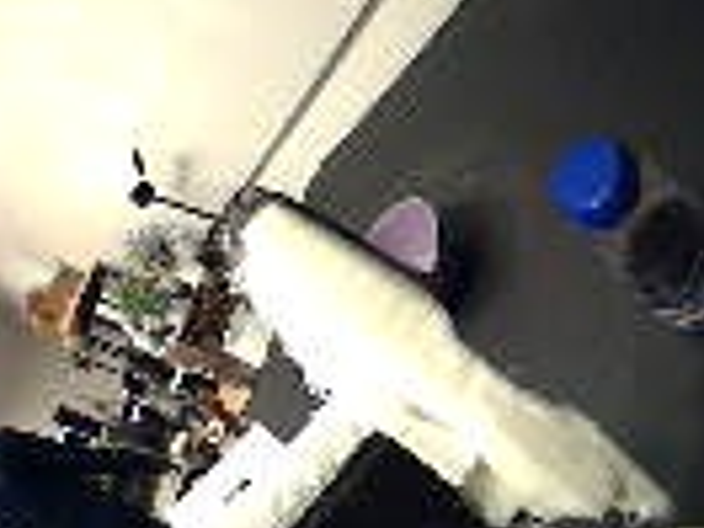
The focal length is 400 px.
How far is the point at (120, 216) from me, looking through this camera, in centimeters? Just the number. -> 170.0
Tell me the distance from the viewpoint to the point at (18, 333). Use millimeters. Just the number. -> 4702
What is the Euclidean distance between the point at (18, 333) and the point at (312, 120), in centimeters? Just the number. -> 610.2
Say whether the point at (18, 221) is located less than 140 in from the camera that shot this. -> Yes
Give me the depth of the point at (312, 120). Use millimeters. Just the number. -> 1105
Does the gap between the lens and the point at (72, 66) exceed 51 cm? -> Yes
